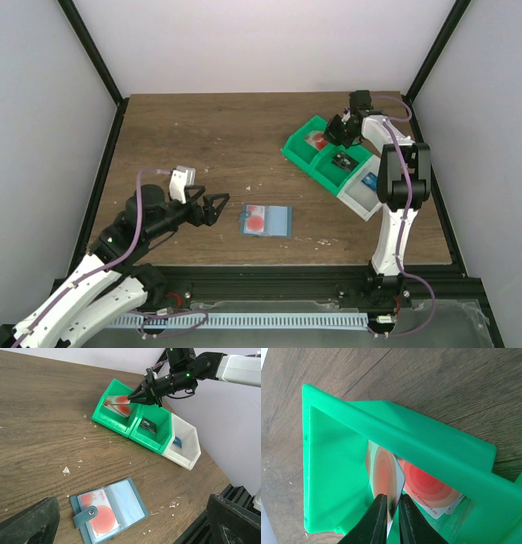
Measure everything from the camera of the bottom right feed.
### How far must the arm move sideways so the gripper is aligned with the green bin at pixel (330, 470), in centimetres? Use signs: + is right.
-5.4

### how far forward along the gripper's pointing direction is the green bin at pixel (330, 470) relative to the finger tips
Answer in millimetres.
42

